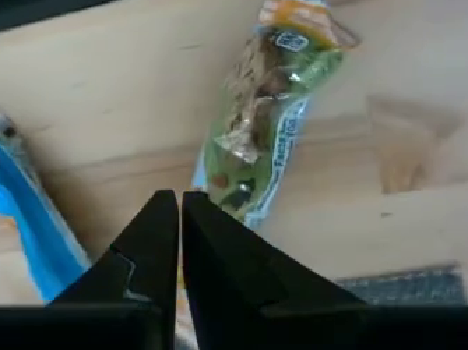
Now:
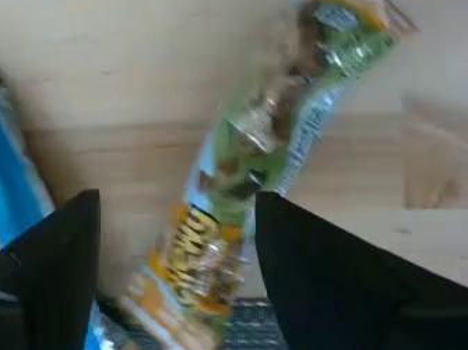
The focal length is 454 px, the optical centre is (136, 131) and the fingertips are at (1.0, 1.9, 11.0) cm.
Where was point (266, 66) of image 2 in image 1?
[238, 90]
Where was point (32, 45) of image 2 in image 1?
[38, 96]
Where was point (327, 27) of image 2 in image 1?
[285, 50]
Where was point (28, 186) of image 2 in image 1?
[51, 221]
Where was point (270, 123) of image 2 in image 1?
[250, 138]
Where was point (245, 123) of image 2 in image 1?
[228, 142]
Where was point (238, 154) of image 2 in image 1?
[226, 169]
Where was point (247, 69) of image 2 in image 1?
[225, 93]
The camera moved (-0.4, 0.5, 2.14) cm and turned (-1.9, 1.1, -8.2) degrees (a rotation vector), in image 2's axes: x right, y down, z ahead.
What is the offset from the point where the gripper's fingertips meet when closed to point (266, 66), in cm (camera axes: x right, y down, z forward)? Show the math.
Match in image 1: (238, 90)
Lens distortion: small
Corrected for the turn = (238, 90) rotated by (1.9, -1.1, 8.2) degrees = (235, 89)
Parallax in x = 235 - 266 = -31 px
Pixels from centre = 235 - 136 = 99 px
Depth = (focal length × move right - pixels from centre × move ahead) / parallax = (454 × (-0.4) - 99 × 2.14) / (-31) = (-181.6 - 211.86) / (-31) = -393.46 / (-31) = 12.7 cm
Right of the camera = (x - centre x) × depth / focal length = (266 - 136) × 12.7 / 454 = 3.6 cm
Down from the camera = (y - centre y) × depth / focal length = (66 - 131) × 12.7 / 454 = -1.8 cm
From the fingertips = (right, down, depth) - fingertips = (3.6, -1.8, 12.7) - (1.0, 1.9, 11.0) = (2.6, -3.7, 1.7) cm
Between the fingers? no
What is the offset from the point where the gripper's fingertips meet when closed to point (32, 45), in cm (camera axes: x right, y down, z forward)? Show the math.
Match in image 1: (38, 96)
Lens distortion: small
Corrected for the turn = (38, 96) rotated by (1.9, -1.1, 8.2) degrees = (36, 66)
Parallax in y = 66 - 45 = 21 px
Pixels from centre = 66 - 131 = -65 px
Depth = (focal length × move down - pixels from centre × move ahead) / parallax = (454 × 0.5 - (-65) × 2.14) / 21 = (227 - (-139.1)) / 21 = 366.1 / 21 = 17.4 cm
Right of the camera = (x - centre x) × depth / focal length = (32 - 136) × 17.4 / 454 = -4.0 cm
Down from the camera = (y - centre y) × depth / focal length = (45 - 131) × 17.4 / 454 = -3.3 cm
From the fingertips = (right, down, depth) - fingertips = (-4.0, -3.3, 17.4) - (1.0, 1.9, 11.0) = (-5.0, -5.2, 6.4) cm
Between the fingers? no
